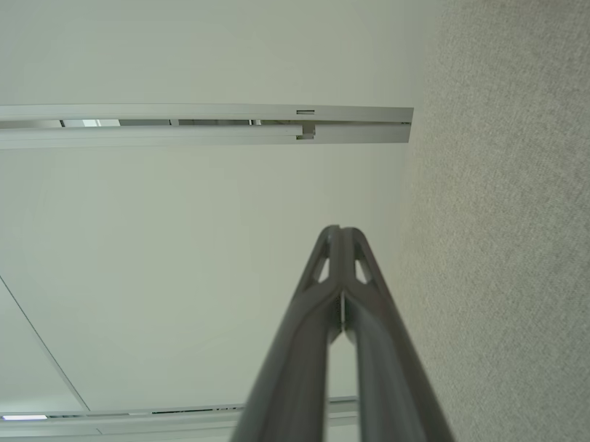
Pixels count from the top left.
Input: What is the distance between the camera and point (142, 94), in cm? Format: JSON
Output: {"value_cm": 61.4}
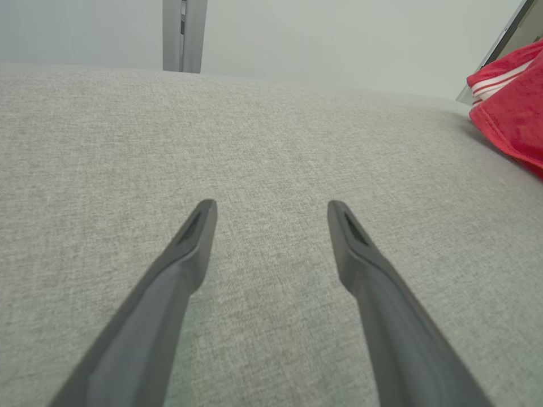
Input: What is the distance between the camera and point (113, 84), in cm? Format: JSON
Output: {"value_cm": 20.9}
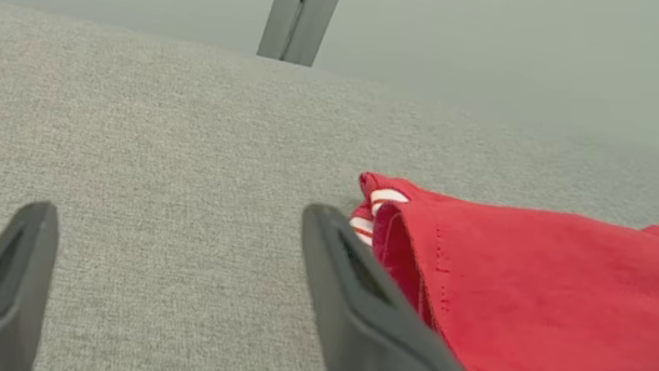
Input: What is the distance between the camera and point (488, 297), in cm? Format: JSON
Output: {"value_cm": 23.5}
